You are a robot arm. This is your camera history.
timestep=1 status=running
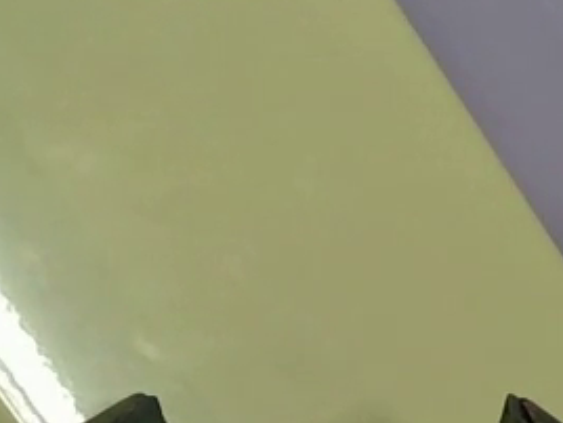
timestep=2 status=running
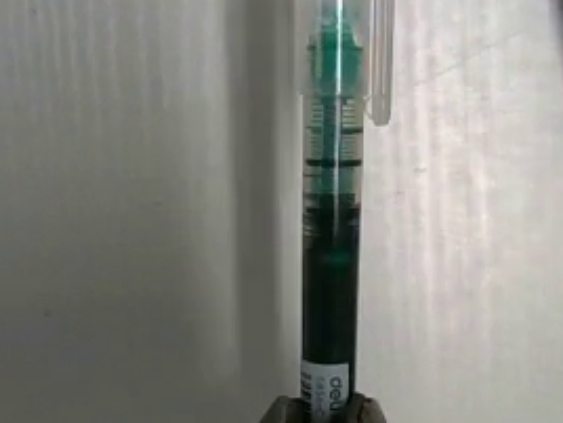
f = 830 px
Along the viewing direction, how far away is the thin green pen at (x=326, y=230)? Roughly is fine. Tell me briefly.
141 mm, roughly.
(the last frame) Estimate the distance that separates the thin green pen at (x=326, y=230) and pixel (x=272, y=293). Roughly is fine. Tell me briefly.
approx 60 mm
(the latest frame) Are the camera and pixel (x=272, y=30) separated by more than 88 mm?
Yes.
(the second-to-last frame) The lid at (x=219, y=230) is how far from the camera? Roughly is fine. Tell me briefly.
About 169 mm.
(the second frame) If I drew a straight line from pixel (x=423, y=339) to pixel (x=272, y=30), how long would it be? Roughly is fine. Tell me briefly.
Roughly 80 mm in a straight line.
